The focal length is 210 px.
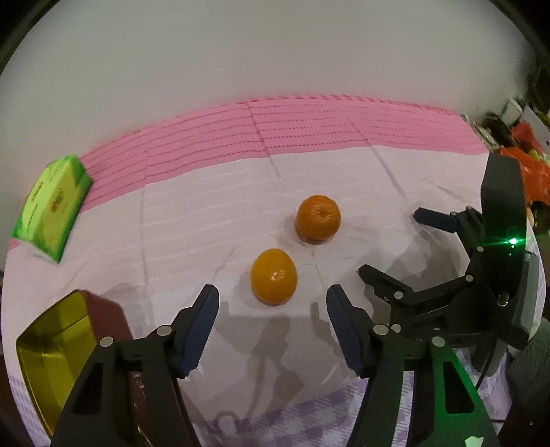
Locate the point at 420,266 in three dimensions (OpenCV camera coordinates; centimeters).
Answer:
(14.9, 3.3, 17.8)

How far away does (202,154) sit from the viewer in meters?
0.24

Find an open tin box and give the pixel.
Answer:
[52, 358]

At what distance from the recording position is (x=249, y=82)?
0.888ft

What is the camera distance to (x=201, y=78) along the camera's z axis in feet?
0.80

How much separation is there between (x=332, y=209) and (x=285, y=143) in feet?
0.41

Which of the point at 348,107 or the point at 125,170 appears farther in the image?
the point at 348,107

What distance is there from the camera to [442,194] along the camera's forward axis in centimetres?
22.9

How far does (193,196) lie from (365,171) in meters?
0.20

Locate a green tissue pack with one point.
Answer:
[53,206]

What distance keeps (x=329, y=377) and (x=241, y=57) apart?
395 millimetres

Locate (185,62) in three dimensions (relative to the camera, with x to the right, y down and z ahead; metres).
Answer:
(-0.127, -0.247, 0.210)

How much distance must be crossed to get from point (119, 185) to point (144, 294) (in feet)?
0.51

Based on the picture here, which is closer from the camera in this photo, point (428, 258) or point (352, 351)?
point (352, 351)

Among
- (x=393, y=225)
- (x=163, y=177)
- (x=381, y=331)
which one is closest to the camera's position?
(x=381, y=331)

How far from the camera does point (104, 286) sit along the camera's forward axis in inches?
6.18

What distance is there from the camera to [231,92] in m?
0.28

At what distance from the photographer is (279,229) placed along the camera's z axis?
0.19m

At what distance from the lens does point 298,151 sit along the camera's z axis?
24.3 cm
